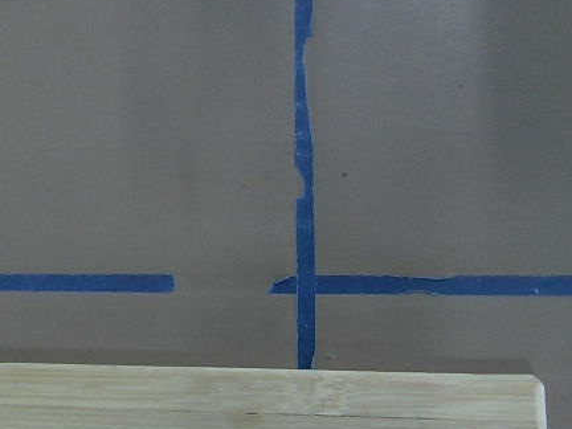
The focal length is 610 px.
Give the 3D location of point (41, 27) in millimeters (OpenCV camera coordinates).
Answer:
(-144, -111, 355)

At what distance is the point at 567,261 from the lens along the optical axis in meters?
0.30

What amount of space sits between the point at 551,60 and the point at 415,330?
15.2cm

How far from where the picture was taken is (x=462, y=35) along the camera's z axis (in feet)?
1.04

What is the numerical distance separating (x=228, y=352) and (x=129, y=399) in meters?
0.06

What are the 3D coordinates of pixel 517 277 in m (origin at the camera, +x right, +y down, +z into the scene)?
(0.114, 0.031, 0.308)

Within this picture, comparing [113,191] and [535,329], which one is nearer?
[535,329]

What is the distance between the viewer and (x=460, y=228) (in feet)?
1.03

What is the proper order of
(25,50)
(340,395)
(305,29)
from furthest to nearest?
(25,50)
(305,29)
(340,395)

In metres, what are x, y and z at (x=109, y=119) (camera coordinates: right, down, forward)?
(-0.101, -0.054, 0.346)

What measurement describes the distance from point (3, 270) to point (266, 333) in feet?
0.52

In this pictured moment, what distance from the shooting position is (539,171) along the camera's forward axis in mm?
309

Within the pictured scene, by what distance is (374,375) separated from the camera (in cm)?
30.3

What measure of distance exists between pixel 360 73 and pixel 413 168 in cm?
5.8

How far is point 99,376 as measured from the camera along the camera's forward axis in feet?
1.06

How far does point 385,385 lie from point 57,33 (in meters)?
0.27

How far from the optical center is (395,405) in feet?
0.98

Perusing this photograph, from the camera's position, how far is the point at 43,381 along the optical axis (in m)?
0.33

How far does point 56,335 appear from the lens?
34.6 cm

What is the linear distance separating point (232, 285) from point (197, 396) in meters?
0.06

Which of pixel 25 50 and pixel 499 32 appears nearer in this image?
pixel 499 32

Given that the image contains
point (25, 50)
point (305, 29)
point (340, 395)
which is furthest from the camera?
point (25, 50)

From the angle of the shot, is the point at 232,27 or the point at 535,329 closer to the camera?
the point at 535,329
